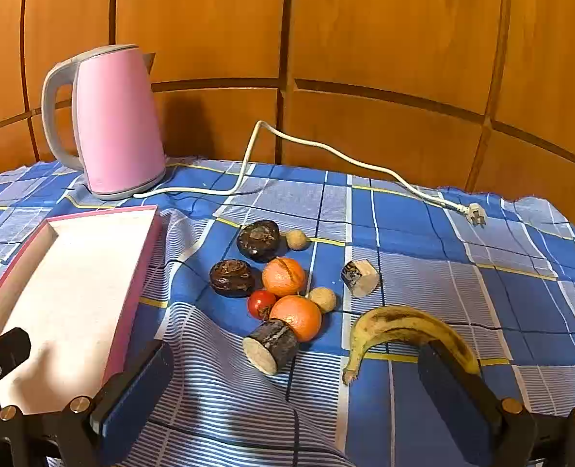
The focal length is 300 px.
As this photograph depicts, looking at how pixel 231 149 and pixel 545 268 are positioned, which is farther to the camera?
pixel 231 149

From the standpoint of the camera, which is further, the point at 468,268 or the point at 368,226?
the point at 368,226

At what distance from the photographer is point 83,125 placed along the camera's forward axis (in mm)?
349

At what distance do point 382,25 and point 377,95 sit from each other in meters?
0.13

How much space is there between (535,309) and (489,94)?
1.253 ft

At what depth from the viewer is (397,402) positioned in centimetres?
18.4

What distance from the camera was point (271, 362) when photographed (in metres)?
0.19

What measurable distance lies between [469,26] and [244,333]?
22.63 inches

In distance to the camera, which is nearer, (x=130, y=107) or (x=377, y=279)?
(x=377, y=279)

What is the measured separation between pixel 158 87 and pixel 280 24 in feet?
0.88

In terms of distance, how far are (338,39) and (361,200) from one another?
10.95 inches

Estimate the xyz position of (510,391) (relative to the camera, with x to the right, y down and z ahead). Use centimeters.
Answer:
(19.6, 13.5, 17.9)

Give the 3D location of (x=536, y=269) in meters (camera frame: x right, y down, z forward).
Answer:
(0.370, 0.046, 0.326)

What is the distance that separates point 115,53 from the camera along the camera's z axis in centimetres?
31.7

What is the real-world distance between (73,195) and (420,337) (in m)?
0.53

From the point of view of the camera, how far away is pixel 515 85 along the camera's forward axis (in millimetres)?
379

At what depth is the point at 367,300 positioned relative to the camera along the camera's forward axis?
27.9 cm

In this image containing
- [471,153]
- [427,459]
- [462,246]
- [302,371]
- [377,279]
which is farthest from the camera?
[471,153]

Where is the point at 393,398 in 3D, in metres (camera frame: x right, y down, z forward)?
(0.079, 0.122, 0.187)

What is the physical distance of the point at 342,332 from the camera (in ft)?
0.80

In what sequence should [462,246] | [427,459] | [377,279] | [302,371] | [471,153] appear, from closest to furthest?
[427,459] → [302,371] → [377,279] → [462,246] → [471,153]

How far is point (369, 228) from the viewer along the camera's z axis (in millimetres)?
383

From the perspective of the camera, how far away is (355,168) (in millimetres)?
523
